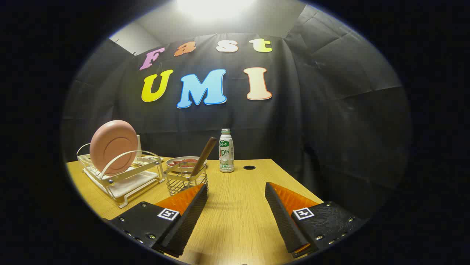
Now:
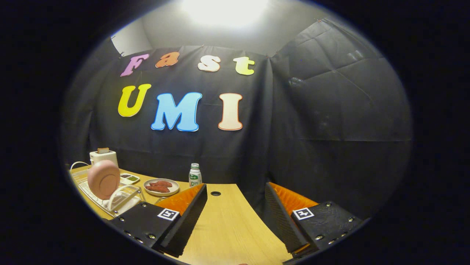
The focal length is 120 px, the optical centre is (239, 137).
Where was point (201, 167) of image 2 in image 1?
[233, 141]
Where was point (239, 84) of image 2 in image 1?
[260, 60]
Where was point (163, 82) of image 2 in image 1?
[185, 66]
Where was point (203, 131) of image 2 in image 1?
[232, 103]
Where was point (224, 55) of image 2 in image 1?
[239, 39]
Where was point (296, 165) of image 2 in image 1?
[334, 129]
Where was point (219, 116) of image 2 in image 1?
[246, 87]
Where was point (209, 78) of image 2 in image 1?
[230, 57]
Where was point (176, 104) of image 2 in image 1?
[201, 82]
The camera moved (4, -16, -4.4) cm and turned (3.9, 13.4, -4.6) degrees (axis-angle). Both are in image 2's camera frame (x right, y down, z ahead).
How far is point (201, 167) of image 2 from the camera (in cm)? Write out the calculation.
In image 1: (233, 141)
Lens distortion: too large to triangulate
Depth by eye ≈ 73.7 cm
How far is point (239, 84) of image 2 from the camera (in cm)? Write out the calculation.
In image 1: (260, 60)
Lens distortion: too large to triangulate
Depth by eye ≈ 86.9 cm
